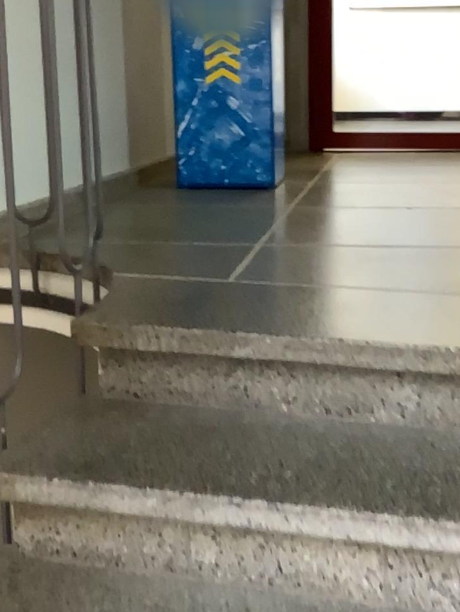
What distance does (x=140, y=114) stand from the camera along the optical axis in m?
3.77

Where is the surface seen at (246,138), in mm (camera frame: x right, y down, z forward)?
(57, -601, 3660)

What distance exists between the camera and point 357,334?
5.83 feet

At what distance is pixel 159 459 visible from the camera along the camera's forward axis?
168cm

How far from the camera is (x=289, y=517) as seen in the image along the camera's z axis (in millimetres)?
1527

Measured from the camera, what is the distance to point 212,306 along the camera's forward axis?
2003 millimetres

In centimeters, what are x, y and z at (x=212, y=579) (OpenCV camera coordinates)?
(-2, 42, 162)

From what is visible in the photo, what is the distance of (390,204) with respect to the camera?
122 inches

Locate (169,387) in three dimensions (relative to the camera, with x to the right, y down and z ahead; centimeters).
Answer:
(-11, 15, 192)

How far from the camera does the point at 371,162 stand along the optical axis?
13.8 ft

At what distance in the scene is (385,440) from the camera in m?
1.69

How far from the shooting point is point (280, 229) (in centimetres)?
278

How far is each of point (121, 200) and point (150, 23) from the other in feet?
2.62
